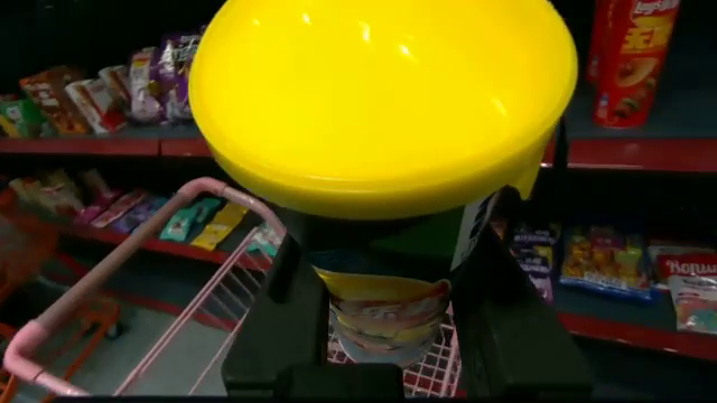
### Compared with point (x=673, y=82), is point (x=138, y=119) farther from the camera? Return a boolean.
true

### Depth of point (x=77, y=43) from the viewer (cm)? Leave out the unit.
127

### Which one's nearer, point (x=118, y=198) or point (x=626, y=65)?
point (x=626, y=65)

